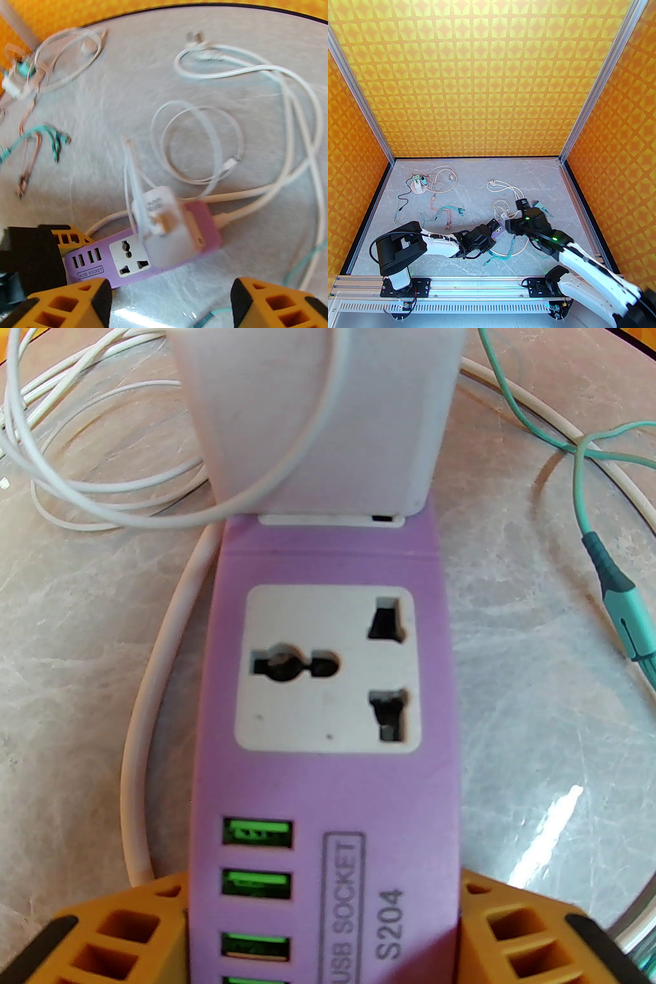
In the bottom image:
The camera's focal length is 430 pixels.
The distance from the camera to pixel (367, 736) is 74 mm.
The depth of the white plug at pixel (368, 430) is 69 mm.
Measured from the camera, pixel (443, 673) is 79 mm away.
